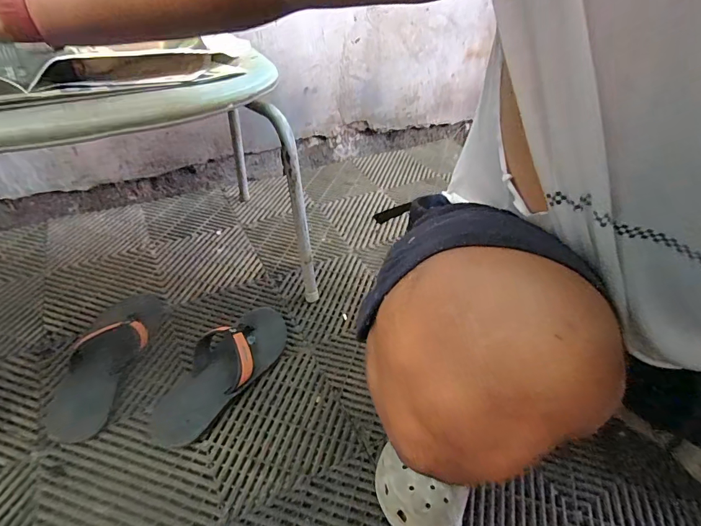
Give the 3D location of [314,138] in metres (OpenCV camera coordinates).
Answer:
(-0.121, -0.418, 1.323)

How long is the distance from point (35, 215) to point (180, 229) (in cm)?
44.5

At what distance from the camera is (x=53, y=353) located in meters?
0.670

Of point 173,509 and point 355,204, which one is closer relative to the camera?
point 173,509

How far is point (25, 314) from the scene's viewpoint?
729 millimetres

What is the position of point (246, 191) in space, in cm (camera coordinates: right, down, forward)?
(-27.5, -18.8, 104.9)

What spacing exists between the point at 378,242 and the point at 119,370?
0.582m

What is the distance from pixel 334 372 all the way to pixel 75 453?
381 millimetres

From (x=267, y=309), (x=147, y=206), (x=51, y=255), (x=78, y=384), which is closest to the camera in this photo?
(x=78, y=384)

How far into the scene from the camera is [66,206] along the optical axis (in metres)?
1.066

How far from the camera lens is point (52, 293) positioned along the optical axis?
2.528ft

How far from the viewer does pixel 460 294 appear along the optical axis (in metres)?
0.194

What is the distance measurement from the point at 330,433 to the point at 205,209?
67.7cm

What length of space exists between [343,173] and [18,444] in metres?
0.937

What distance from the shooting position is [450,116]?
5.044ft

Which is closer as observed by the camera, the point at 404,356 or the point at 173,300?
the point at 404,356

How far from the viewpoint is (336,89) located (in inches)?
50.55

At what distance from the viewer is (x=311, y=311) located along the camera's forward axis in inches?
30.56

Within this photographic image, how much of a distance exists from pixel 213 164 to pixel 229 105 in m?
0.815

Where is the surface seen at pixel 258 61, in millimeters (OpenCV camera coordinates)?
(-118, -259, 508)

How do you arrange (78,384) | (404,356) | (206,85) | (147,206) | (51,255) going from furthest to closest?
(147,206) > (51,255) > (78,384) > (206,85) > (404,356)

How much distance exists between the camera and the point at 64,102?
39.2 centimetres
